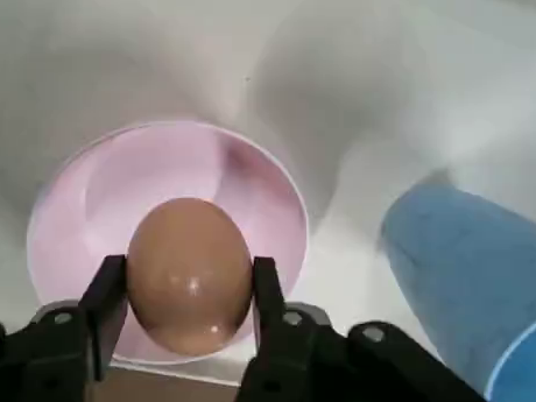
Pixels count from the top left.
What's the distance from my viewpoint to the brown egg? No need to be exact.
The brown egg sits about 5 inches away.
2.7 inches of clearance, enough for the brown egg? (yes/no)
yes
